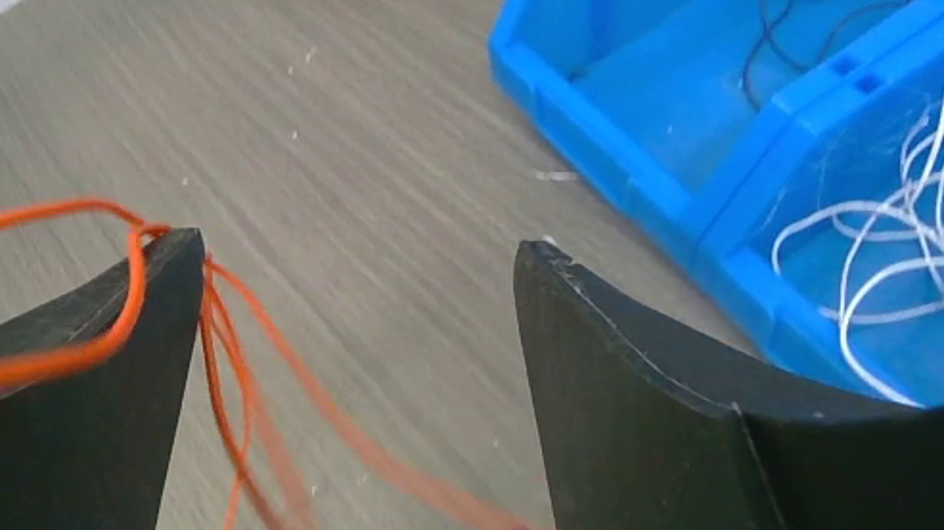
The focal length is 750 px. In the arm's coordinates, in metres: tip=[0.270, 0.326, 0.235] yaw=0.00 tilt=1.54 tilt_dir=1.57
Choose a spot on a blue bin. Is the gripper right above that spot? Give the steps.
Blue bin: at (627, 29)
Spot straight below the gripper: (467, 521)
Offset right in the picture: about 0.116 m
Offset up in the picture: about 0.253 m
Picture right, in the arm's axes = (cos(yaw), sin(yaw)) = (cos(0.00), sin(0.00)) = (1.000, 0.000)
Picture up, in the arm's axes = (-sin(yaw), cos(yaw)) = (0.000, 1.000)
Move = offset right * picture right + offset up * picture up = 0.116 * (1.000, 0.000) + 0.253 * (0.000, 1.000) = (0.116, 0.253) m
New position = tip + move = (0.270, 0.326) + (0.116, 0.253) = (0.386, 0.579) m
Distance to move = sqrt(0.116^2 + 0.253^2) = 0.278 m
Lined up (within 0.02 m)? 0.278 >= 0.02, so no
